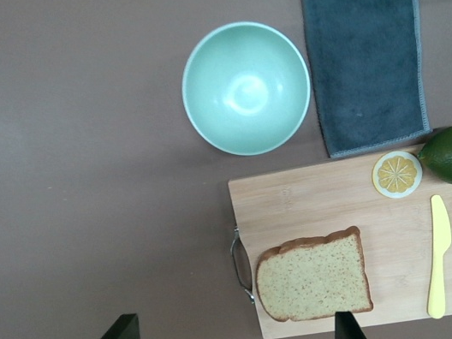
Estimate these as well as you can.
Getting the TCP in line with the cutting board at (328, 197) takes 9.8 cm right and 2.9 cm up.
In the wrist camera image, the vertical offset of the yellow knife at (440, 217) from the gripper's pointing line is 0.5 cm up.
The left/right displacement of the yellow knife relative to the tool tip is 23.9 cm right.
The horizontal offset in the image from the tool tip to the bread is 7.9 cm right.
Depth-wise, along the approach, the bread lies in front of the fingers by 25.9 cm.
The depth at the yellow knife is 41.3 cm.
